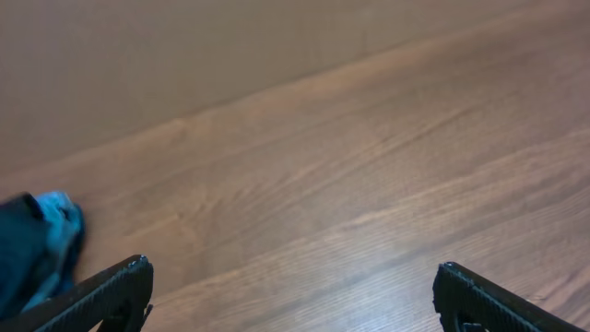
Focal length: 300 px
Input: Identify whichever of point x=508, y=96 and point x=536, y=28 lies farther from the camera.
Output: point x=536, y=28
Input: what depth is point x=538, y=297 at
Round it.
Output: 13in
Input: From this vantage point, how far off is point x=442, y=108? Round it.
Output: 21in
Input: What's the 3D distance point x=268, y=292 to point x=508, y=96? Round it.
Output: 21in
